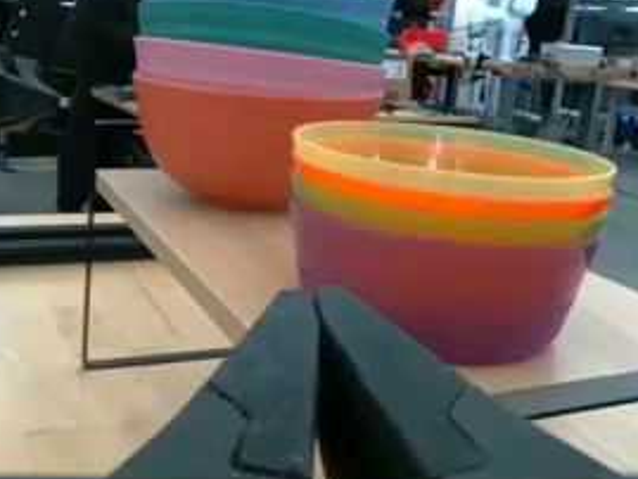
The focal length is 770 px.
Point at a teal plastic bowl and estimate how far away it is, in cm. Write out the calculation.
Pixel: (209, 20)
Opposite edges: (140, 11), (387, 42)
Size in pixels = √((387 − 140)² + (42 − 11)²) = 249 px
True size ≈ 13.7 cm
Depth = focal length × true size / size in pixels = 770 × 13.7 / 249 = 42.4 cm
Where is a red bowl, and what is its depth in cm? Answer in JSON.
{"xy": [214, 131], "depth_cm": 40.9}
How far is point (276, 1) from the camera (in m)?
0.385
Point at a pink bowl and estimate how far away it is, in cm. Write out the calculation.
Pixel: (231, 67)
Opposite edges: (138, 56), (381, 87)
Size in pixels = √((381 − 138)² + (87 − 56)²) = 245 px
True size ≈ 13.5 cm
Depth = focal length × true size / size in pixels = 770 × 13.5 / 245 = 42.4 cm
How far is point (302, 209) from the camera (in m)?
0.285
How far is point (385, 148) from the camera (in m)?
0.337
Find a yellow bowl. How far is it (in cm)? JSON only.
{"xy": [473, 150], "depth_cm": 33.0}
